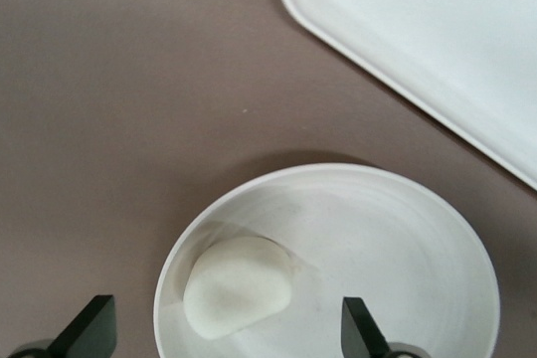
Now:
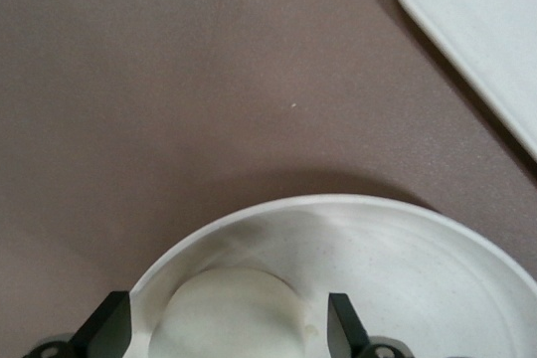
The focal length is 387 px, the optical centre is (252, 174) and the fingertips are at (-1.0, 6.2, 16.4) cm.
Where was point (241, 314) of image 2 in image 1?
[240, 266]
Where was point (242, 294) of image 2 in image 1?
[238, 253]
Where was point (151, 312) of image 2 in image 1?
[179, 285]
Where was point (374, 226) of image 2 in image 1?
[326, 184]
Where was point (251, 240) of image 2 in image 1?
[238, 215]
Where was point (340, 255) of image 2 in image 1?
[306, 210]
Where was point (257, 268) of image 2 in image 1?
[248, 235]
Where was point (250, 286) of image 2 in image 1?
[245, 249]
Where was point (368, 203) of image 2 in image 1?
[318, 169]
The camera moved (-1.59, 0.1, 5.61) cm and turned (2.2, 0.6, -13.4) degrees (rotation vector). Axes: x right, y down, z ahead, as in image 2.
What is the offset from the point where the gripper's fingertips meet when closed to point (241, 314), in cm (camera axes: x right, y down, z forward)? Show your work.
In image 1: (240, 266)
Lens distortion: small
Corrected for the turn = (240, 266) rotated by (-2.2, -0.6, 13.4) degrees = (213, 276)
Shift in y = 276 - 314 = -38 px
Pixels from centre = 276 - 174 = 102 px
Depth = (focal length * move down - pixels from centre * move ahead) / shift = (387 * 0.1 - 102 * 5.61) / (-38) = (38.7 - 572.22) / (-38) = -533.52 / (-38) = 14.0 cm
Right of the camera = (x - centre x) * depth / focal length = (241 - 252) * 14.0 / 387 = -0.4 cm
Down from the camera = (y - centre y) * depth / focal length = (314 - 174) * 14.0 / 387 = 5.1 cm
Offset = (right, down, depth) - fingertips = (-0.4, 5.1, 14.0) - (-1.0, 6.2, 16.4) = (0.6, -1.1, -2.4) cm
Is that point where the fingertips would close? maybe
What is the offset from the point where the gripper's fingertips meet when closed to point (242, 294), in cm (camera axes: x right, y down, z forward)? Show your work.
In image 1: (238, 253)
Lens distortion: small
Corrected for the turn = (238, 253) rotated by (-2.2, -0.6, 13.4) degrees = (214, 263)
Shift in y = 263 - 294 = -31 px
Pixels from centre = 263 - 174 = 89 px
Depth = (focal length * move down - pixels from centre * move ahead) / shift = (387 * 0.1 - 89 * 5.61) / (-31) = (38.7 - 499.29) / (-31) = -460.59 / (-31) = 14.9 cm
Right of the camera = (x - centre x) * depth / focal length = (242 - 252) * 14.9 / 387 = -0.4 cm
Down from the camera = (y - centre y) * depth / focal length = (294 - 174) * 14.9 / 387 = 4.6 cm
Offset = (right, down, depth) - fingertips = (-0.4, 4.6, 14.9) - (-1.0, 6.2, 16.4) = (0.6, -1.6, -1.5) cm
Is that point where the fingertips would close? maybe
